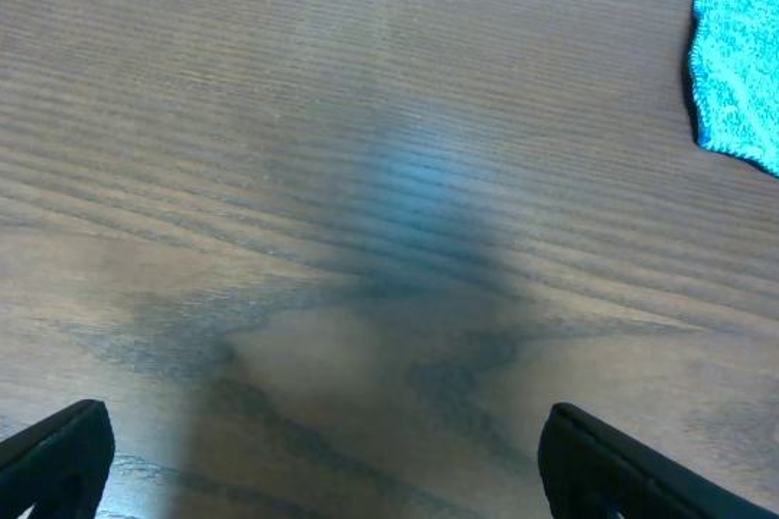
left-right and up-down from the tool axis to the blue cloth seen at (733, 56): 20.2 cm to the right; 6.2 cm up
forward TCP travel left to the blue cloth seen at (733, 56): 17.8 cm
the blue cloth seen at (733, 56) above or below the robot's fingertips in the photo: above
